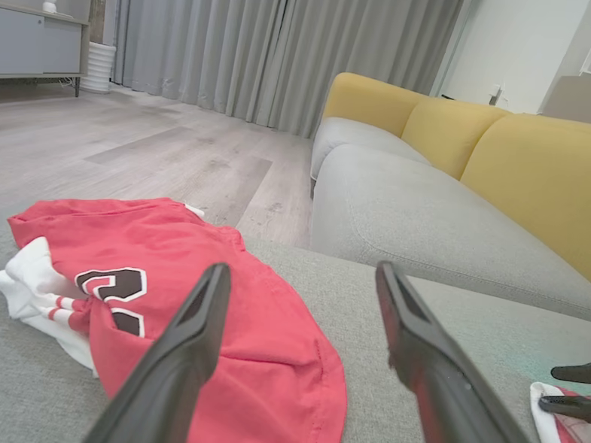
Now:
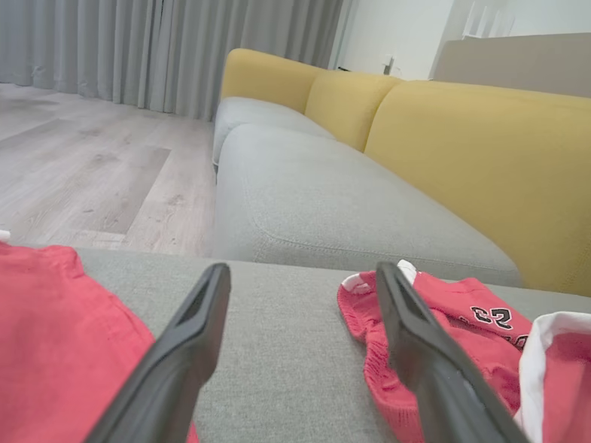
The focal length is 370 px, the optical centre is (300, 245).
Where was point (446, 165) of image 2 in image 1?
[547, 202]
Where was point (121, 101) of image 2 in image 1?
[232, 114]
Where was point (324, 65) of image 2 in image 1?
[427, 91]
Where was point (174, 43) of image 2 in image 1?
[285, 64]
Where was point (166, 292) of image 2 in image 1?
[303, 272]
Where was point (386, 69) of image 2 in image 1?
[492, 100]
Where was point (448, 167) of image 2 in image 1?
[549, 204]
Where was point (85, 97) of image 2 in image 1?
[203, 108]
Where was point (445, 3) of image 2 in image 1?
[563, 38]
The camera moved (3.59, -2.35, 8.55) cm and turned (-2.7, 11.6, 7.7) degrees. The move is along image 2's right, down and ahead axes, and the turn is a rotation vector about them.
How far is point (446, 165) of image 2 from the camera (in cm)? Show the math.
In image 1: (547, 202)
Lens distortion: small
With the camera's turn undone = (547, 202) rotated by (2.7, -11.6, -7.7) degrees = (444, 164)
Shift in x = 444 - 446 = -2 px, too small to triangulate
Depth by eye ≈ 105.0 cm
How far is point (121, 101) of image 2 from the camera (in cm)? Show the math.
In image 1: (232, 114)
Lens distortion: small
With the camera's turn undone = (232, 114) rotated by (2.7, -11.6, -7.7) degrees = (128, 101)
Shift in x = 128 - 121 = 7 px, too small to triangulate
Depth by eye ≈ 315.4 cm
